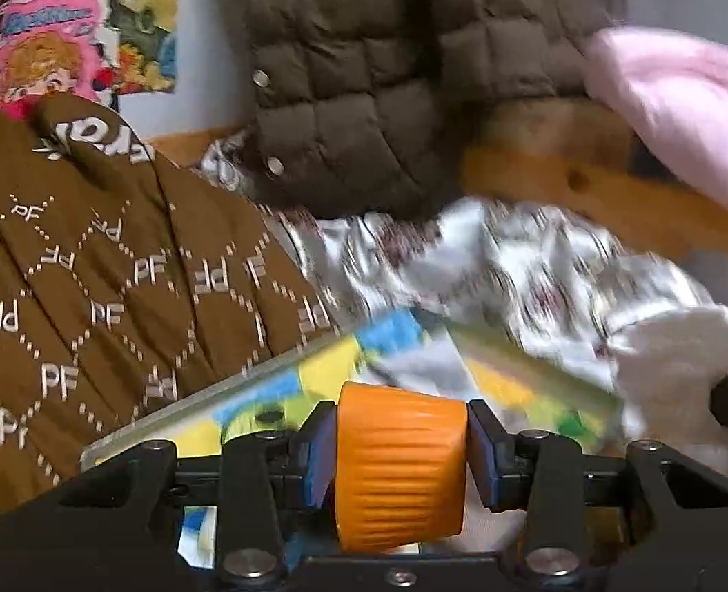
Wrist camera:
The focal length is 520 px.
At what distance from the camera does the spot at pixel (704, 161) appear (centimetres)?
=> 39.9 centimetres
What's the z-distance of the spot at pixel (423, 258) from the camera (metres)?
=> 0.598 metres
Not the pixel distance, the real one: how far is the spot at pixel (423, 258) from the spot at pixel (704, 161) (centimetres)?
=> 33.0 centimetres
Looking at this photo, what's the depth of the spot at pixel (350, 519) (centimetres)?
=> 12.6 centimetres
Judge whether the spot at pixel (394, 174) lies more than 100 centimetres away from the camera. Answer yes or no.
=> no
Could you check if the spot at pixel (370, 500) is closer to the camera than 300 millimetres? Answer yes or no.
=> yes
